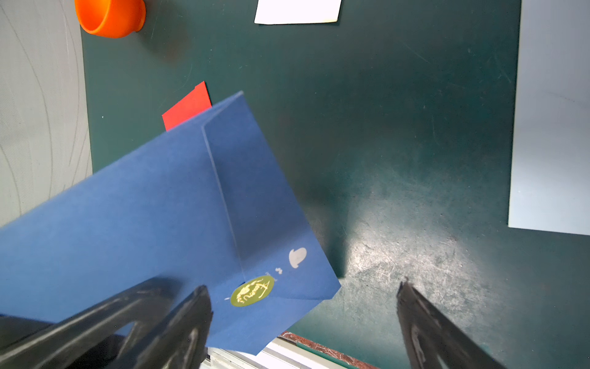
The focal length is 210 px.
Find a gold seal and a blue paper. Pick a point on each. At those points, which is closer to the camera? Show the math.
Gold seal: pixel (253, 291), depth ~ 14.1 cm
Blue paper: pixel (143, 223), depth ~ 8.0 cm
Comparison: 8.0 < 14.1
Closer to the camera: blue paper
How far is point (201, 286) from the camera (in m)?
0.106
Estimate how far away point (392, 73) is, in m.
0.201
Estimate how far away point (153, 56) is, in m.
0.353
